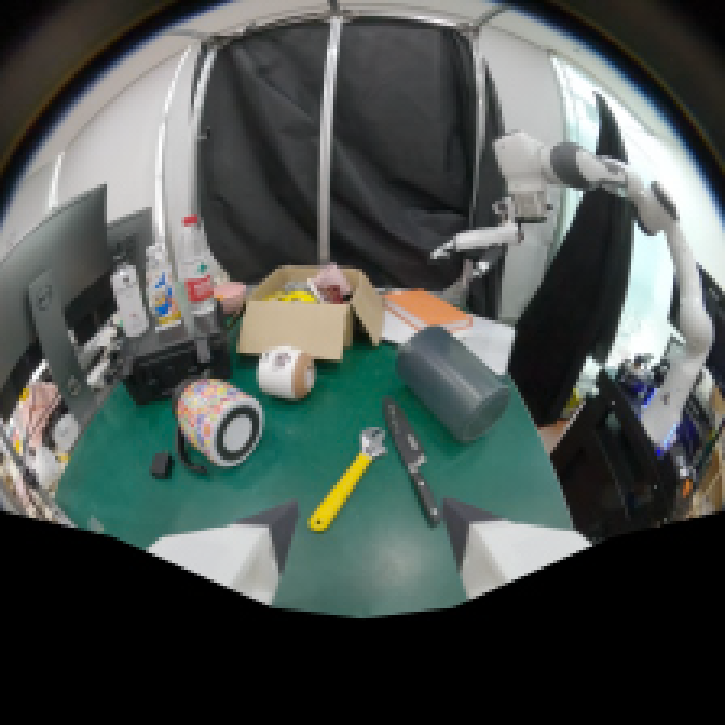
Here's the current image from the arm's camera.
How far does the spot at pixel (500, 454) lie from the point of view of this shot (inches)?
16.9 in.
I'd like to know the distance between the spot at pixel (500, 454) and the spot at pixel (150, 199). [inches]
73.7 in.
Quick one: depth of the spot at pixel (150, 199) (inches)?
39.4 in.
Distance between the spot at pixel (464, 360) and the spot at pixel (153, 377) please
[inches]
22.9 in.
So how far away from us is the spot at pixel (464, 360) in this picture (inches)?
17.3 in.
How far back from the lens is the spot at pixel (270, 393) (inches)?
19.3 in.
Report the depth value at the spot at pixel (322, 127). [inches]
23.9 in.
